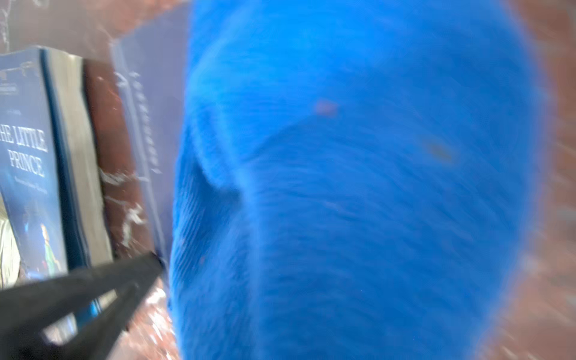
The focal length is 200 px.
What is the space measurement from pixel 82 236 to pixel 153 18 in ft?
0.48

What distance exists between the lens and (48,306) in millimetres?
91

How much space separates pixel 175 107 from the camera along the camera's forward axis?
107 mm

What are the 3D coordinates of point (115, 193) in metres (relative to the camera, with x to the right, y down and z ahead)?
(-0.125, 0.009, 0.150)

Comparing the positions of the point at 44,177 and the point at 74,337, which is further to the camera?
the point at 44,177

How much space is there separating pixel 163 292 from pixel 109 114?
124 mm

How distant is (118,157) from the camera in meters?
0.14

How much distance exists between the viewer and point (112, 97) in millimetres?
129

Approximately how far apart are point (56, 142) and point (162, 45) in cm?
9.6

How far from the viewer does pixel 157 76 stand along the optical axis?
10.9 cm

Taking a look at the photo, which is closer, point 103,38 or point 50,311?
point 50,311

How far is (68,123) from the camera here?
0.428 feet

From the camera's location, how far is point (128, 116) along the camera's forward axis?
4.95 inches

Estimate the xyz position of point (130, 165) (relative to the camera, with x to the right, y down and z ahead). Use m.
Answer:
(-0.104, -0.010, 0.137)

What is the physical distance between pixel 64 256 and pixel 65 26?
14.8 cm

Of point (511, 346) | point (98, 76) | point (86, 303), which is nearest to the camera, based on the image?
point (511, 346)

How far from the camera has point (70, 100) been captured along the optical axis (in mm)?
130
